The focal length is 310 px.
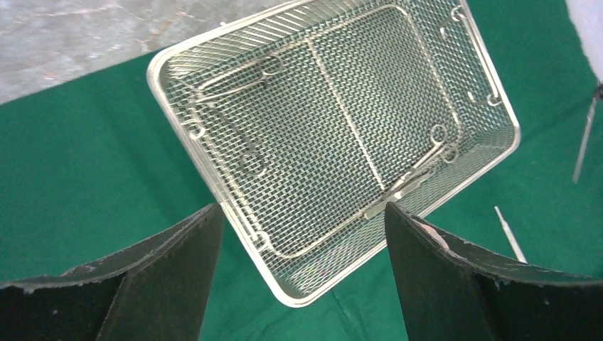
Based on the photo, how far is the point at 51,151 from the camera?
10.82 inches

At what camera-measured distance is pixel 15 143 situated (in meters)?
0.267

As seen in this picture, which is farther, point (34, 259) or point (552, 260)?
point (552, 260)

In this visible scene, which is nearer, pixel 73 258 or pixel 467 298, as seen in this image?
pixel 467 298

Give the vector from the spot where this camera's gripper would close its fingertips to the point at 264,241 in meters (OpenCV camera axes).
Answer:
(-0.043, 0.057, 0.180)

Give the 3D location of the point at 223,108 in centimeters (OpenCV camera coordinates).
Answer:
(-8.7, -6.7, 32.4)

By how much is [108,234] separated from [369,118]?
0.306 meters

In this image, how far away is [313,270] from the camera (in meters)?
0.324

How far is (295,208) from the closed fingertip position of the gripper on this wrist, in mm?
195

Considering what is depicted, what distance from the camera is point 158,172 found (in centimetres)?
30.2

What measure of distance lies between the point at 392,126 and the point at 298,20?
0.554 ft

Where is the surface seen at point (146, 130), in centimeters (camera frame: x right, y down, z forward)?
(-15.7, -4.1, 30.0)

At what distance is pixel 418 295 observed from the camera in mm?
104

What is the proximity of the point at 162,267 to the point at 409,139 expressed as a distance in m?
0.361

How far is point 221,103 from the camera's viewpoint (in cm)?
32.4

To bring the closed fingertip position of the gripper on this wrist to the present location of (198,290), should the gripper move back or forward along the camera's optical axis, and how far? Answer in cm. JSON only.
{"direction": "back", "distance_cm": 3.6}

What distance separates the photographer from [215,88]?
31.9cm

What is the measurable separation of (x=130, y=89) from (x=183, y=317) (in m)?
0.269

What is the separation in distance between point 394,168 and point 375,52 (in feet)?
0.486

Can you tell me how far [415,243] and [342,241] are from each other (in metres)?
0.257

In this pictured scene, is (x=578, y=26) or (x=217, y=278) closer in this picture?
(x=217, y=278)

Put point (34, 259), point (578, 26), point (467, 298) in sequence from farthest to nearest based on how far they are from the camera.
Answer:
1. point (578, 26)
2. point (34, 259)
3. point (467, 298)

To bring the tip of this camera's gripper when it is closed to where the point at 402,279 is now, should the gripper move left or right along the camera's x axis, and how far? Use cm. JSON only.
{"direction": "right", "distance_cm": 4.0}

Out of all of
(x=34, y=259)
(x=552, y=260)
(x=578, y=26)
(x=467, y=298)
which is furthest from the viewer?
(x=578, y=26)

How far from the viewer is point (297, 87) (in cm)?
35.2

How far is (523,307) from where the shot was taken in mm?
54

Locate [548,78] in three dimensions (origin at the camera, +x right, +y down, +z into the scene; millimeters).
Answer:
(392, -151, 492)
